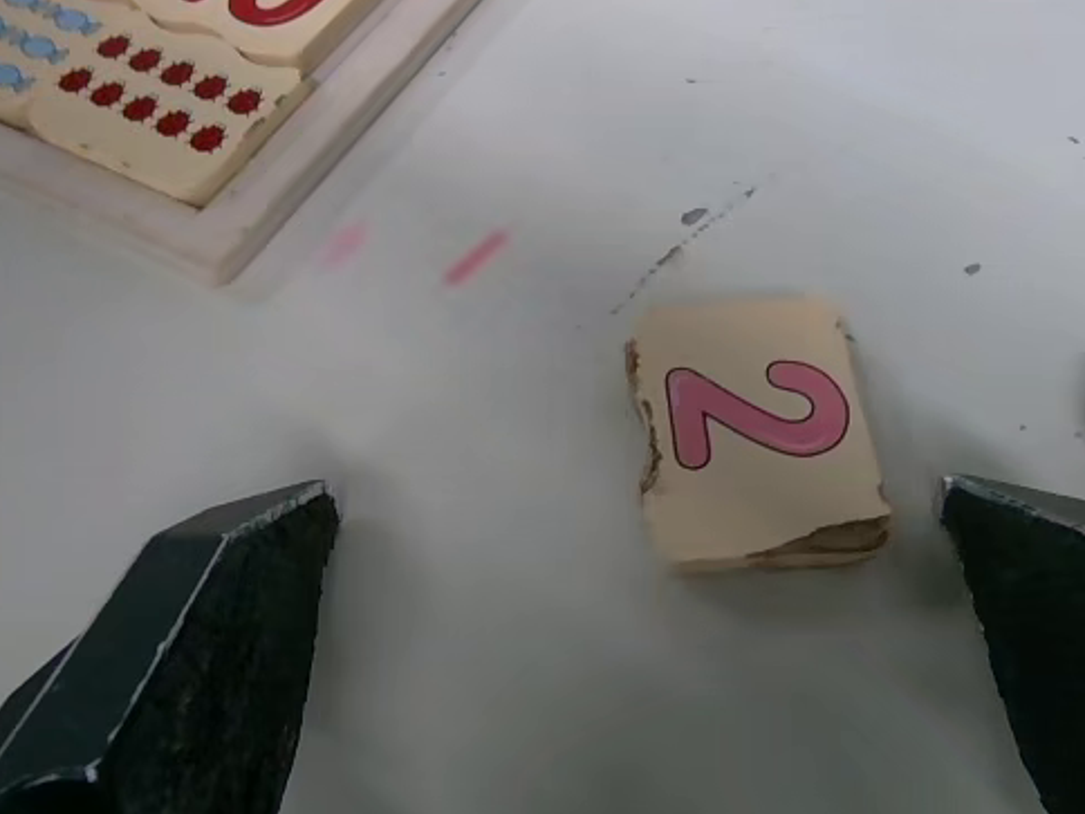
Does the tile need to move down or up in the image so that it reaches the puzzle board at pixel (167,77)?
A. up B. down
A
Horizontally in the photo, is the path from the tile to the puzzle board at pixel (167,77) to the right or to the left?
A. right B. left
B
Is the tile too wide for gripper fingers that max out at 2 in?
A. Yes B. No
B
